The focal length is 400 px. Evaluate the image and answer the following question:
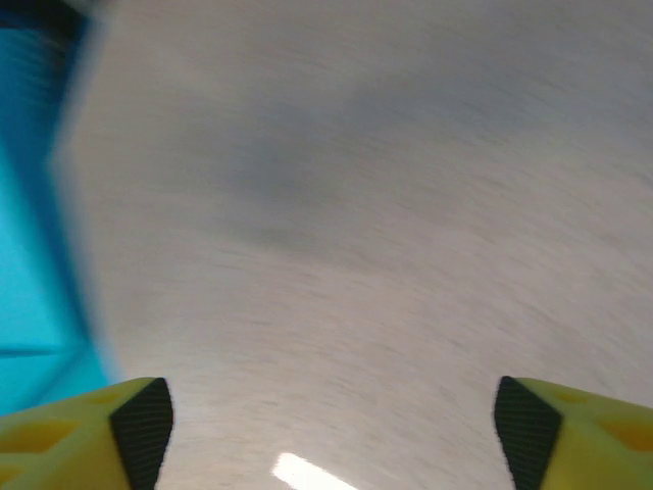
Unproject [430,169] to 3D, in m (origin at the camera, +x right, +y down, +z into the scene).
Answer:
(0.086, -0.067, 0.336)

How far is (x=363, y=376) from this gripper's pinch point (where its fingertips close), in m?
0.25

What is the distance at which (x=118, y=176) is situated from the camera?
0.55m

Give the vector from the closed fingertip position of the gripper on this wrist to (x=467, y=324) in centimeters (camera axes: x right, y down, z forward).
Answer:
(10.3, 2.1, 20.4)

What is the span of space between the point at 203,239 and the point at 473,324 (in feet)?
0.98

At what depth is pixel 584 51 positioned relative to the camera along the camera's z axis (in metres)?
0.30

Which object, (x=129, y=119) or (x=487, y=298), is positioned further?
(x=129, y=119)

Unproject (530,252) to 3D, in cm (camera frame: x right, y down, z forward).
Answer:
(14.6, 0.3, 28.7)

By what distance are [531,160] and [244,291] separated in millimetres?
283

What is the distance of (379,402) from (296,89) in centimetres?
32.2

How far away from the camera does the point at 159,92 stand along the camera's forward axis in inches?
21.59

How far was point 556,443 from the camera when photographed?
0.229 ft

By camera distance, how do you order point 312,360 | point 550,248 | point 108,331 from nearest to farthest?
point 550,248
point 312,360
point 108,331

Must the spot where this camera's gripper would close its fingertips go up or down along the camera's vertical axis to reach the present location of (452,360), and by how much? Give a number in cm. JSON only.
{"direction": "down", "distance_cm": 4.9}

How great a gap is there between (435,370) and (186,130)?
40.8 centimetres

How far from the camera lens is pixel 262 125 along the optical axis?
44.1 centimetres

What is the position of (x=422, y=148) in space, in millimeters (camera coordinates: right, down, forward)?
(82, -87, 343)

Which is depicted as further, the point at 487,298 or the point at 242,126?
the point at 242,126

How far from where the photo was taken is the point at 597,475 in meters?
0.06

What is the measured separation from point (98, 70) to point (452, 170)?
616 millimetres

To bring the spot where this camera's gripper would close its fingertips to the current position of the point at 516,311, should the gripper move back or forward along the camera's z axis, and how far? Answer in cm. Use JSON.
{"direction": "forward", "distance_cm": 19.0}

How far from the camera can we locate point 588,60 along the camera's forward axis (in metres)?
0.29

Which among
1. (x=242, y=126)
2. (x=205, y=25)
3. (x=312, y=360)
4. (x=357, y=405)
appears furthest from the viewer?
(x=205, y=25)

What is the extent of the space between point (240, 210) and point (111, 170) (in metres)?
0.26

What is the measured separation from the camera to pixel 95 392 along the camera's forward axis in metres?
0.08

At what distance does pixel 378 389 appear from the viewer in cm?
32.0
